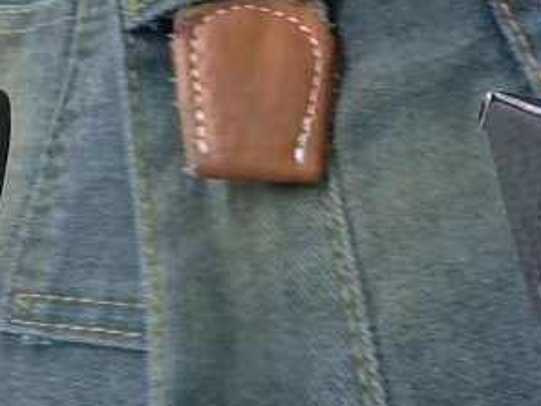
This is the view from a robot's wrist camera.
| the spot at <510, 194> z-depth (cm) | 9.8 |
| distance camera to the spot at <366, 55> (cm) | 15.0 |
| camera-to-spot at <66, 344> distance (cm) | 14.7 |
